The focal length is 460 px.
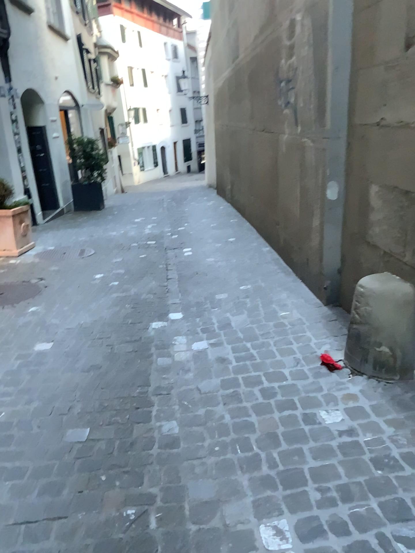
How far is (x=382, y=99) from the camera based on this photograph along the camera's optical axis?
2406 millimetres

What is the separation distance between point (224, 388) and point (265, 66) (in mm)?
3815

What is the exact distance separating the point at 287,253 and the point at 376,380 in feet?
7.39

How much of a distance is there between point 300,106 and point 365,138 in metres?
1.02

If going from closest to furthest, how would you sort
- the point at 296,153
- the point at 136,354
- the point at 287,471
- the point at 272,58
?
1. the point at 287,471
2. the point at 136,354
3. the point at 296,153
4. the point at 272,58

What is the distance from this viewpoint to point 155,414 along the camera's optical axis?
6.98 ft

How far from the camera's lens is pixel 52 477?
1.74m

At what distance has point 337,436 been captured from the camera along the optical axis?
1.87 metres

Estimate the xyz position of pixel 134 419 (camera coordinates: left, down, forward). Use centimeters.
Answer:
(33, 68, 210)

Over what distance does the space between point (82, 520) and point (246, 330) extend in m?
1.62

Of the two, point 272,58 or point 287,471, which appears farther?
point 272,58

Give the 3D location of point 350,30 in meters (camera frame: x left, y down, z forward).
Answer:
(-0.84, -1.41, 2.70)

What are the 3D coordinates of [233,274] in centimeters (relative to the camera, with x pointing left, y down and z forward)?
(-24, 3, 410)

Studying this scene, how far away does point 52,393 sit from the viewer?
7.64 ft

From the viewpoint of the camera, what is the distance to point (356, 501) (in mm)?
1550

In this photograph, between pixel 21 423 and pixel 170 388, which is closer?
pixel 21 423

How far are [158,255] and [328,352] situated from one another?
2748 millimetres

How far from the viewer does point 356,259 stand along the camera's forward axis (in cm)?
290

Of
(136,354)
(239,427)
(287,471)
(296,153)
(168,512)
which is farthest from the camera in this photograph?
(296,153)

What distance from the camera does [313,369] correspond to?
2.40 meters

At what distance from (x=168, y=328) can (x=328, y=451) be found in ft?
4.99

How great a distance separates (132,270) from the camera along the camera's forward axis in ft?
14.7

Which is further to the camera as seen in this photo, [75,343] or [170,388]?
[75,343]
